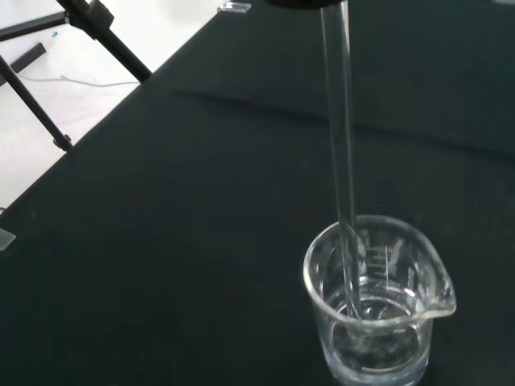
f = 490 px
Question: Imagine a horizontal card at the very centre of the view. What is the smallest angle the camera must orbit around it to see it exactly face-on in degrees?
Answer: About 44 deg.

